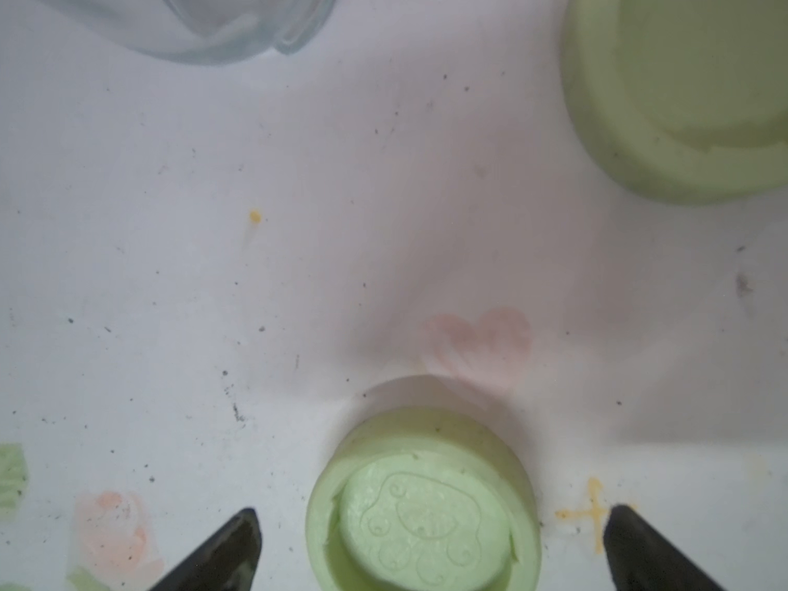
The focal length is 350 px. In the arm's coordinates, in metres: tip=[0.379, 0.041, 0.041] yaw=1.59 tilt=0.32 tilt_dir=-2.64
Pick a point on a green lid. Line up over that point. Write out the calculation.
Green lid: at (422, 522)
Spot straight below the gripper: (444, 475)
Error right in the image ≈ -0.007 m
Error up in the image ≈ -0.020 m
Image right, in the arm's axes = (cos(yaw), sin(yaw)) = (cos(1.59), sin(1.59)) = (-0.019, 1.000)
Image up, in the arm's axes = (-sin(yaw), cos(yaw)) = (-1.000, -0.019)
Move = error right * image right + error up * image up = -0.007 * (-0.019, 1.000) + (-0.020) * (-1.000, -0.019) = (0.020, -0.007) m
Goal = tip + move = (0.379, 0.041) + (0.020, -0.007) = (0.399, 0.034) m
Distance to move = sqrt(0.020^2 + (-0.007)^2) = 0.021 m
Lined up before the move (within 0.02 m)? 0.021 >= 0.02, so no
